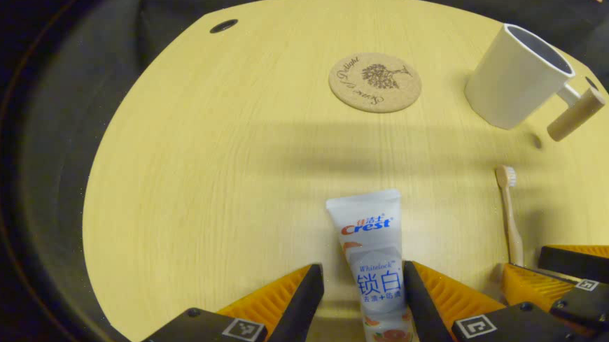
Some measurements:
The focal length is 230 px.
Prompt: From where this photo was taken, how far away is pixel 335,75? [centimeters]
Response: 19.1

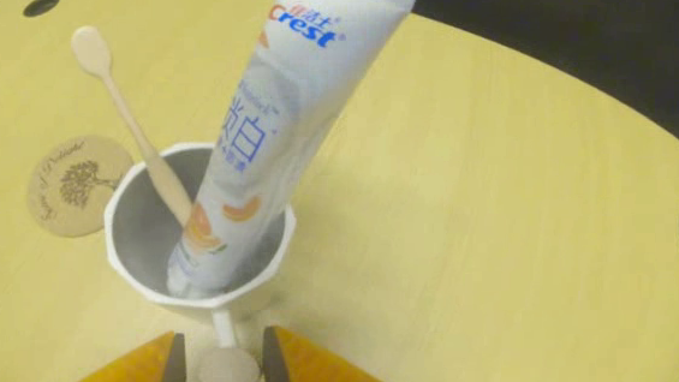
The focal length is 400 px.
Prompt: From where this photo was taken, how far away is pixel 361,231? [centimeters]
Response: 26.7

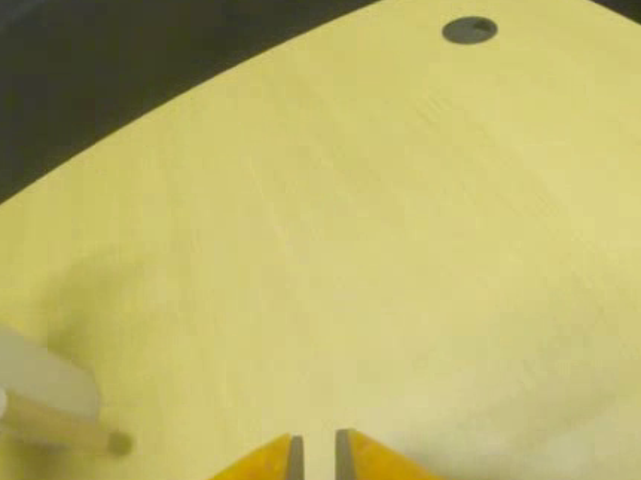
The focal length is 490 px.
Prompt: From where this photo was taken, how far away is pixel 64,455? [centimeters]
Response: 28.5

